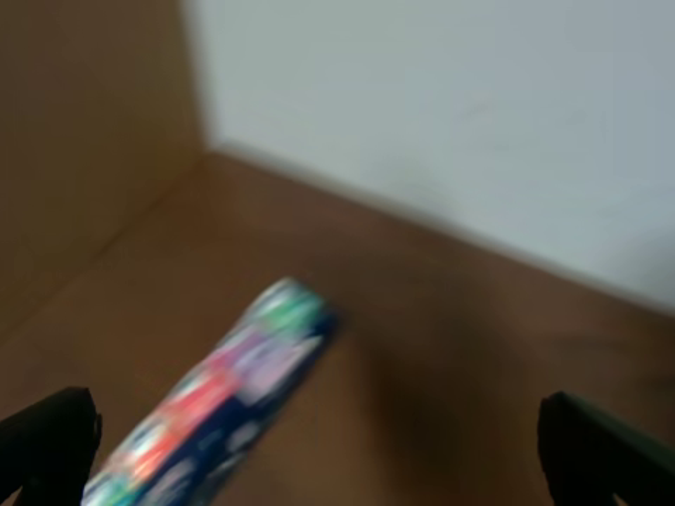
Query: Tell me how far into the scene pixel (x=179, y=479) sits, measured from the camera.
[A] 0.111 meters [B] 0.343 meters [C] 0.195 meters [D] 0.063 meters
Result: B
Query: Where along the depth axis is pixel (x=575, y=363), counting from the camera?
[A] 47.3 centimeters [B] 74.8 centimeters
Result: A
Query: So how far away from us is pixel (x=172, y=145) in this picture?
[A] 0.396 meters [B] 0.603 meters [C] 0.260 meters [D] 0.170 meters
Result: B
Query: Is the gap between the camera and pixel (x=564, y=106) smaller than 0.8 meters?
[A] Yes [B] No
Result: A
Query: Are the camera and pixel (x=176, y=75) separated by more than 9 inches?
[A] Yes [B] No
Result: A
